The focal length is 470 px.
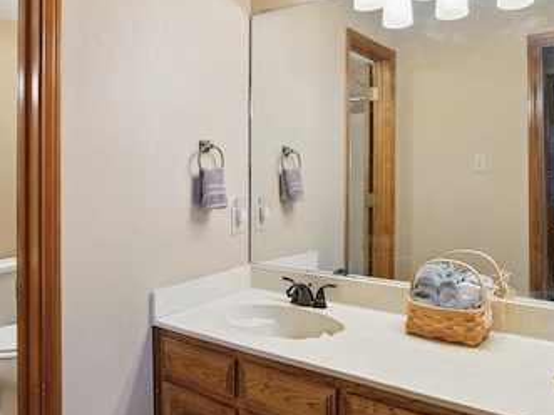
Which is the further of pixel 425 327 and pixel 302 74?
pixel 302 74

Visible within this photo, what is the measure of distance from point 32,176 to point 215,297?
874mm

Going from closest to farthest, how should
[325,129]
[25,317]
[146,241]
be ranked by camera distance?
[25,317]
[146,241]
[325,129]

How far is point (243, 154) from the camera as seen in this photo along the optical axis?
2081 mm

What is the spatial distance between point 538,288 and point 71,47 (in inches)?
65.4

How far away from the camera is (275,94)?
2082 millimetres

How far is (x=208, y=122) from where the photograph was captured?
188 centimetres

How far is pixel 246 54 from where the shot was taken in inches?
81.0

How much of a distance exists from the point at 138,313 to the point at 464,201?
121 cm

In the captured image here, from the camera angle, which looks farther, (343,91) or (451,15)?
(343,91)

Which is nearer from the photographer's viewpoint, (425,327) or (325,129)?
(425,327)

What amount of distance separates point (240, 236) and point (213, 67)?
0.73m

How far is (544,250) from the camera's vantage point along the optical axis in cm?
160

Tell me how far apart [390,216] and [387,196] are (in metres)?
0.08

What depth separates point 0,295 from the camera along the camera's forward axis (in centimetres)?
278

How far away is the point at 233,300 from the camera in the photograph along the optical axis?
1956 mm

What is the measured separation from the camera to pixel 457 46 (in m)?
1.65

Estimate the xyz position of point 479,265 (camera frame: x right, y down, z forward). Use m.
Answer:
(0.69, 0.19, 1.69)

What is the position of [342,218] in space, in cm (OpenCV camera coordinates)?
(27, 4, 198)

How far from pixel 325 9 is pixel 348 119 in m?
0.46

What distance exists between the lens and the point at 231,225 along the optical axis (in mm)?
2036

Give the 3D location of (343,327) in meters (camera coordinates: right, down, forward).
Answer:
(0.22, 0.40, 1.66)

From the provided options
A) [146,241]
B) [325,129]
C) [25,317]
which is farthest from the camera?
[325,129]
